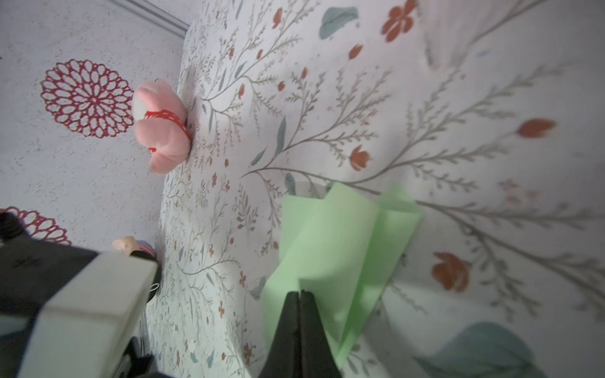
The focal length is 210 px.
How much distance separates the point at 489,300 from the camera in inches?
2.51

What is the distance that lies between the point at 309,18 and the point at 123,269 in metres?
0.171

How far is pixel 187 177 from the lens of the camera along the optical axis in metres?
0.368

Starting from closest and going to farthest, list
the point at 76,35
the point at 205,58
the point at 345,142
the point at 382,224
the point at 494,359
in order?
the point at 494,359, the point at 382,224, the point at 345,142, the point at 205,58, the point at 76,35

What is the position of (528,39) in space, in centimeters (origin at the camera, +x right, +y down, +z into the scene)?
(6.8, -4.0, 6.3)

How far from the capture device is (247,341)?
0.541 feet

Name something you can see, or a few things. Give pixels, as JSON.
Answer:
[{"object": "folded green paper", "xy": [340, 249]}]

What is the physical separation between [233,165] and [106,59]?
0.575 m

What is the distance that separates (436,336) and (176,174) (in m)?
0.483

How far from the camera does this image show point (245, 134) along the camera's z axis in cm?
20.7

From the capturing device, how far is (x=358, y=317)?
94mm

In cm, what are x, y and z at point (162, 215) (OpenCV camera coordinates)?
(-34.1, 7.4, 52.2)

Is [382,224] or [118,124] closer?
[382,224]

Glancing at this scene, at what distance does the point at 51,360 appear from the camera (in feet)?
0.195

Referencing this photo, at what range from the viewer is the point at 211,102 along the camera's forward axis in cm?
30.8

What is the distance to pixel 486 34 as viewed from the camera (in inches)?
2.79
